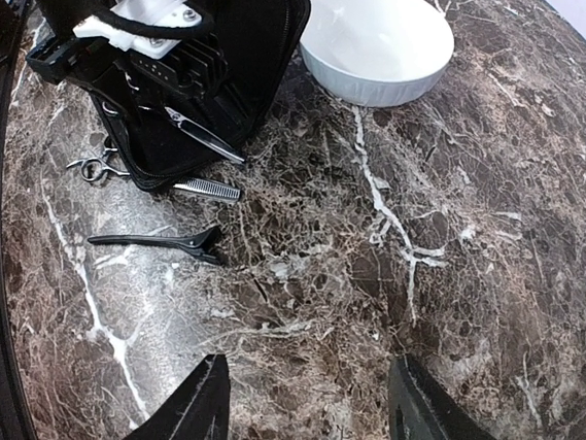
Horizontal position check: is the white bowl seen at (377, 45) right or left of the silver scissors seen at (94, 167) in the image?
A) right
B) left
A
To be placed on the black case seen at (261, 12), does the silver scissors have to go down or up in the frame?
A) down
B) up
B
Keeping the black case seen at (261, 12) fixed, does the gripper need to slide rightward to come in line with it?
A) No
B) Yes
A
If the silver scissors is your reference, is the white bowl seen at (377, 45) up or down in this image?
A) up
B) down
A
